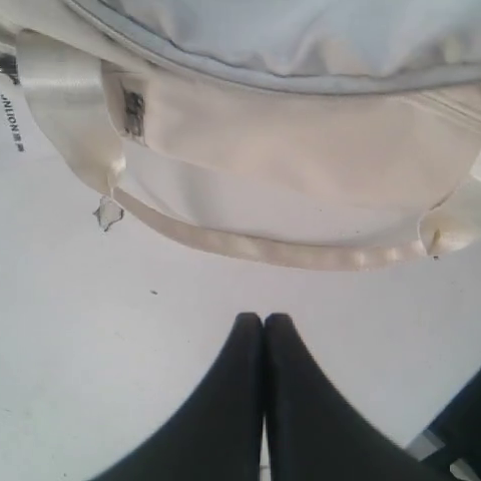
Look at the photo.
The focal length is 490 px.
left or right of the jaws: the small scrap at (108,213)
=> The small scrap at (108,213)? left.
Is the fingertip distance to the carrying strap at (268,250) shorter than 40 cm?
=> Yep.
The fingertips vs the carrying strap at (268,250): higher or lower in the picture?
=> The fingertips are lower in the picture.
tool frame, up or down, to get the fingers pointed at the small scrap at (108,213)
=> The gripper should go down.
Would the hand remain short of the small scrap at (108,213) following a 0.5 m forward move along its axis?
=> Nope.
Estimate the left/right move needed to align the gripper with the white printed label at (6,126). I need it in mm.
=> 192 mm to the left or so.
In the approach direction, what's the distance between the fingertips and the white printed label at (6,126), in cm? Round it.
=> Looks like 28 cm.
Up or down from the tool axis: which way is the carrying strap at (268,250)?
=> The gripper should go down.
